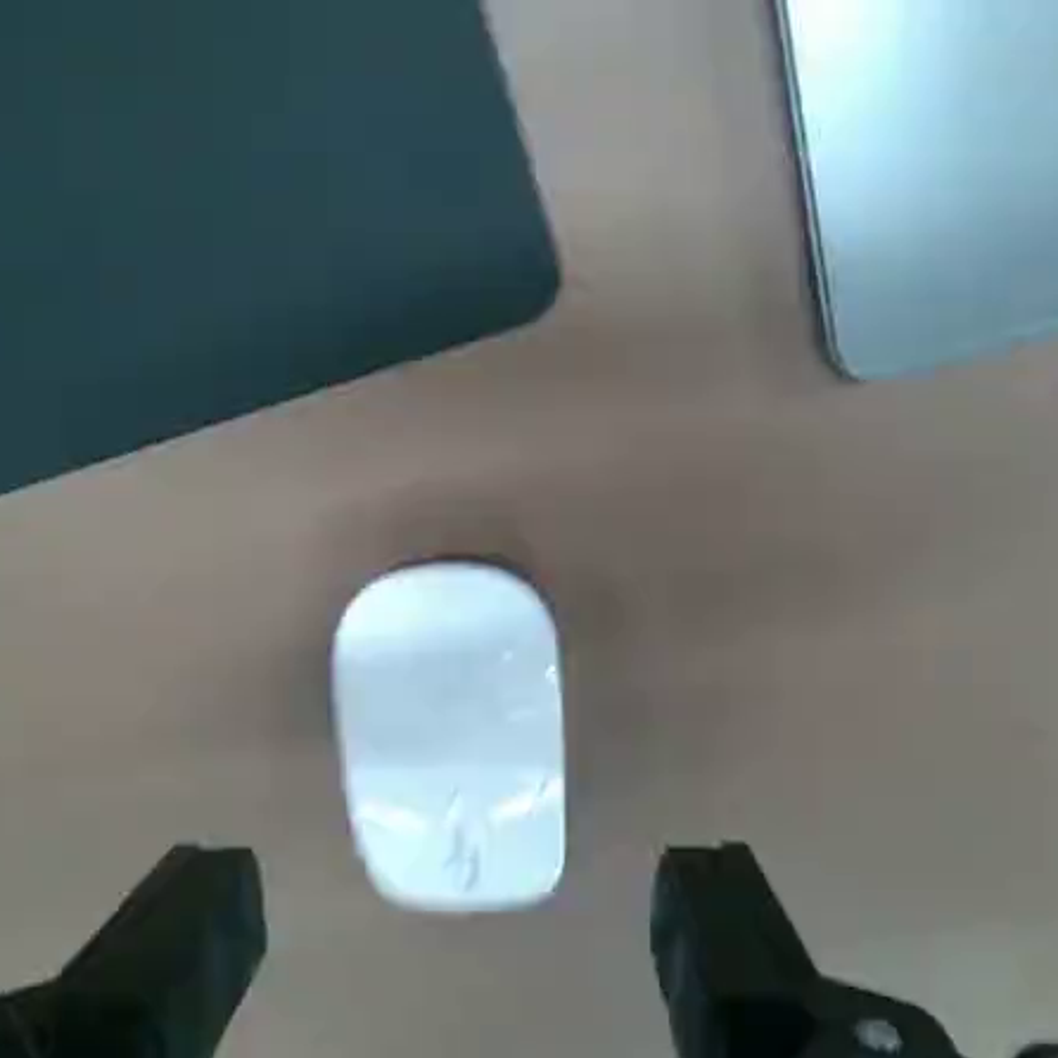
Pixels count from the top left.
width (the mouse) (centimeters) = 6
the mouse range from camera (centimeters) = 23
